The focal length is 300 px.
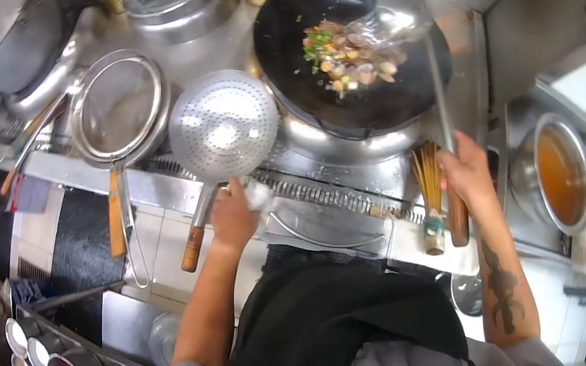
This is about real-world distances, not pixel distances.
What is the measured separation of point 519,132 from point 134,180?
1017 mm

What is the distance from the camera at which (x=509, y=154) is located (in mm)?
617

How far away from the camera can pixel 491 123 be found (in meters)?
0.709

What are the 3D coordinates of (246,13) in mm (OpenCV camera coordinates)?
(-153, -532, 803)

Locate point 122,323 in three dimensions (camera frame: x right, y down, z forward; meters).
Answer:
(-0.821, 0.619, 1.096)

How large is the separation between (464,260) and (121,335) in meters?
1.415

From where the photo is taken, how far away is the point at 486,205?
0.335 meters

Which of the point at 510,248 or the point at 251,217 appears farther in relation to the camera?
the point at 251,217

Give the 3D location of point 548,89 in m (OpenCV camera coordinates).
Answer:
(0.623, -0.267, 0.501)

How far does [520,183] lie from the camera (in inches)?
21.77

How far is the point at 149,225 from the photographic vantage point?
55.77 inches

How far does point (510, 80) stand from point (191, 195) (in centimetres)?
90.6

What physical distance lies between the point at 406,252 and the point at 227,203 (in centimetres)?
41.1

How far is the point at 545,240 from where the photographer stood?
0.587 m

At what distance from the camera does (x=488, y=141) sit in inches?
27.66

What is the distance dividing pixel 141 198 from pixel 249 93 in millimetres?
363

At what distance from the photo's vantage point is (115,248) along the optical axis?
1.679 ft

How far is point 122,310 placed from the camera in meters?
1.114

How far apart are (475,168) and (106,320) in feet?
5.087
